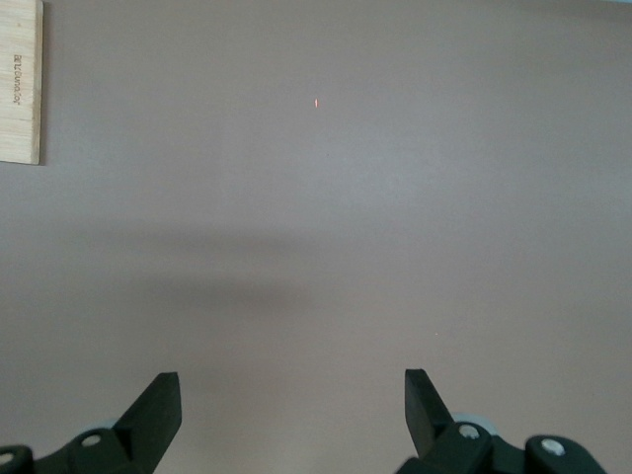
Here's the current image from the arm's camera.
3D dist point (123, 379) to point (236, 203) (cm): 33.9
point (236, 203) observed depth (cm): 58.8
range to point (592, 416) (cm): 62.6
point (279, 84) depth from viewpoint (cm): 57.3
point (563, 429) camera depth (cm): 62.7
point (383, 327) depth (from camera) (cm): 60.9
